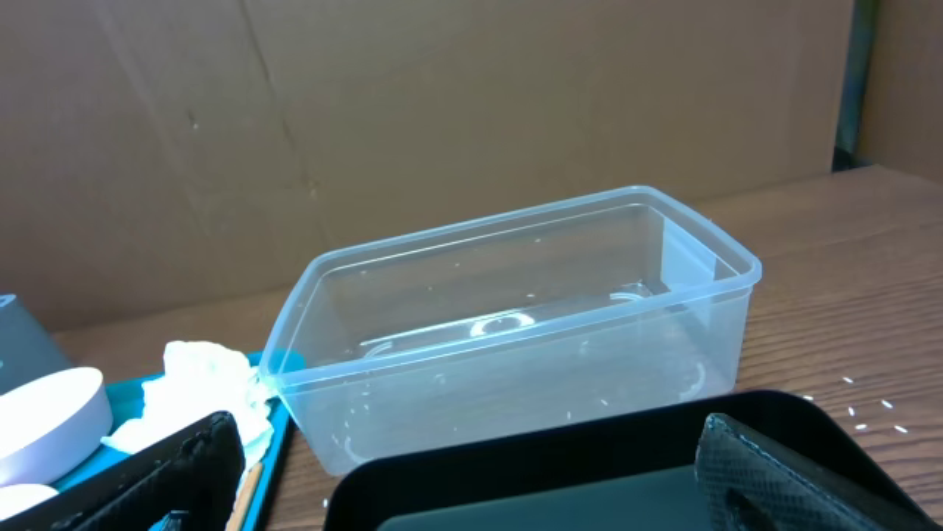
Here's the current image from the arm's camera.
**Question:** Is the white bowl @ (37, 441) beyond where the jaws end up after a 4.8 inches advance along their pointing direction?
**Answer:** yep

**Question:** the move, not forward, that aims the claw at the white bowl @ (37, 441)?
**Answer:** 12.4 inches to the left, 7.5 inches down

